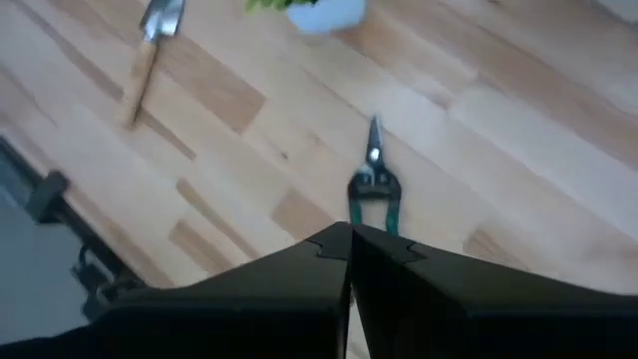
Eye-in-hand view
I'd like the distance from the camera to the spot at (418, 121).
about 293 millimetres

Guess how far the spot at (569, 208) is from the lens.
about 264 millimetres

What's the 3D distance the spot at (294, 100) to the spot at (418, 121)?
about 119 millimetres

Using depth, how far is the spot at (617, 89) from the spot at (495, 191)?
about 125 millimetres

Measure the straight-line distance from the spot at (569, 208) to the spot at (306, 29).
about 272 millimetres

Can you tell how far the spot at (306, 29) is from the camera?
about 296 millimetres

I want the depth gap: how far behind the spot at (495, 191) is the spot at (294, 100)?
about 43 millimetres

